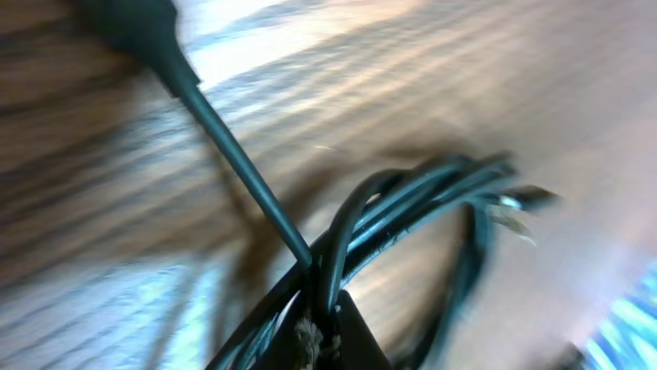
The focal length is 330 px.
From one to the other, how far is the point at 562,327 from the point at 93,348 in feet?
1.550

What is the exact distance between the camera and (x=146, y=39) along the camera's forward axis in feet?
0.218

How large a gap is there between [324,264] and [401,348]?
4.70 inches

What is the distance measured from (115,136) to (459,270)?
6.80 inches

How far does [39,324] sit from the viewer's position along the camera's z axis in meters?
0.076

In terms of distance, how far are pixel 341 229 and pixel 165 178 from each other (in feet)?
0.160

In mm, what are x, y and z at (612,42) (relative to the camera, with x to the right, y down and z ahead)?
(160, -81, 187)

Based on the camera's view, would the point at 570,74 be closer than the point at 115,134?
No

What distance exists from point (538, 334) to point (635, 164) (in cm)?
19.1

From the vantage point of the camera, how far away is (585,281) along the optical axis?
0.370 m

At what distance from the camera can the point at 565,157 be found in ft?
0.687

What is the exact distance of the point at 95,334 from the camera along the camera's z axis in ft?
0.275

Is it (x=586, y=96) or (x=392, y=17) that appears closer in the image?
(x=392, y=17)

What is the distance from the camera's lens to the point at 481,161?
15.5 cm

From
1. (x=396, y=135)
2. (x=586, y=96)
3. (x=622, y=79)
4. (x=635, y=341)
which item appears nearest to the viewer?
(x=396, y=135)

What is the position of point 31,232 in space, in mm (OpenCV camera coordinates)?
(-62, 10, 69)

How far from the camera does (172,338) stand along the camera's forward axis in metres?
0.097

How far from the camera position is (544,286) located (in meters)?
0.289

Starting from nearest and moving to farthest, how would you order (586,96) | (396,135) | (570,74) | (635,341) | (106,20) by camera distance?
1. (106,20)
2. (396,135)
3. (570,74)
4. (586,96)
5. (635,341)

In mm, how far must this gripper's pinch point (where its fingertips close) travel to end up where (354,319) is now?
25

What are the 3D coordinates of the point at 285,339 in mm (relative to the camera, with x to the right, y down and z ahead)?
(-8, 29, 63)

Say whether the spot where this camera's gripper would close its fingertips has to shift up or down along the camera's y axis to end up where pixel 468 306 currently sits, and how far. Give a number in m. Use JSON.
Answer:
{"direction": "down", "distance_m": 0.044}

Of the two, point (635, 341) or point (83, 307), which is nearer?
point (83, 307)

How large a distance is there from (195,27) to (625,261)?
23.72 inches

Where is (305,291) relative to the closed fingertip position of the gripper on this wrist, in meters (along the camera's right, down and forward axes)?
(-0.006, -0.005, -0.006)

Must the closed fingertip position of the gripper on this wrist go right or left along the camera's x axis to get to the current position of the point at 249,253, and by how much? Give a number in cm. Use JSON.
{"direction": "left", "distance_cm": 2.3}

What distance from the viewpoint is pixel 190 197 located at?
8.5cm
